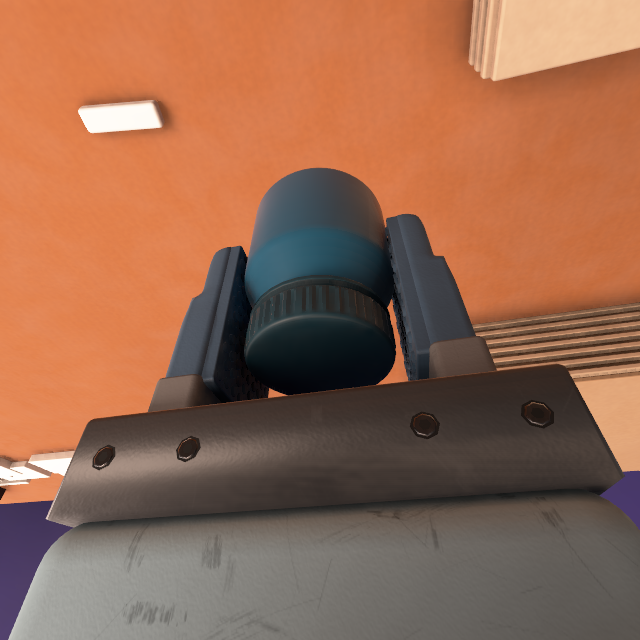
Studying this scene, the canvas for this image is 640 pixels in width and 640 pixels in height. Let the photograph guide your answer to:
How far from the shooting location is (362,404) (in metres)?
0.066

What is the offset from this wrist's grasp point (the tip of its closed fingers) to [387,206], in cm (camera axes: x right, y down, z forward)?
(6.3, -9.1, 21.4)

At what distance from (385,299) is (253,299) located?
4.0cm

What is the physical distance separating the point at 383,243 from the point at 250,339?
0.049 meters

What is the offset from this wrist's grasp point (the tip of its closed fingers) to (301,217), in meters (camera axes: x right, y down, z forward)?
(-0.006, -0.012, -0.029)

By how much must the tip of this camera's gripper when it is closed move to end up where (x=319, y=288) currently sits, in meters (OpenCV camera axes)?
(-0.001, 0.009, -0.042)

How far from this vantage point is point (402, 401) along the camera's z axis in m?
0.065

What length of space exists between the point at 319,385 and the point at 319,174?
67 mm

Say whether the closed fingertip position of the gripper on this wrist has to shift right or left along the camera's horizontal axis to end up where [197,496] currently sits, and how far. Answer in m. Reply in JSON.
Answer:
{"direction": "left", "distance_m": 0.022}

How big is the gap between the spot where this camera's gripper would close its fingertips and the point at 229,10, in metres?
0.219

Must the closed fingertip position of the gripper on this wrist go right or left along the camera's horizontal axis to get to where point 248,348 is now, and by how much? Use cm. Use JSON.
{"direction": "left", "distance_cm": 1.9}

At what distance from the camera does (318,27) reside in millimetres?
241

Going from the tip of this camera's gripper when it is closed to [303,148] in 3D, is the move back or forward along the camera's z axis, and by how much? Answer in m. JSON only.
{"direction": "forward", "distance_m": 0.172}

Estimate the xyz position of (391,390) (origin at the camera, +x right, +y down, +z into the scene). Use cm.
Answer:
(1.3, 1.3, 6.6)

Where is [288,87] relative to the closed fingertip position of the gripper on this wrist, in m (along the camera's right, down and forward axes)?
(-0.025, -0.156, 0.138)

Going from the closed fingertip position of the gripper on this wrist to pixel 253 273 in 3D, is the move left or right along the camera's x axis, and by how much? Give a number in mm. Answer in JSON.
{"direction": "left", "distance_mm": 21}

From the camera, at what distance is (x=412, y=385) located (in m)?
0.066

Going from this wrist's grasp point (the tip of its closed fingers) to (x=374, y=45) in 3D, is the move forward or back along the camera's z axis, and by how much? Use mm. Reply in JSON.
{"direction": "forward", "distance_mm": 119}

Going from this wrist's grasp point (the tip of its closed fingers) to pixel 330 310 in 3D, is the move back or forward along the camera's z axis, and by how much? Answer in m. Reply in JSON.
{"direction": "back", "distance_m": 0.047}

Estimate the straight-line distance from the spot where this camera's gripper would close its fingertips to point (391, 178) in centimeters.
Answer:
23.0
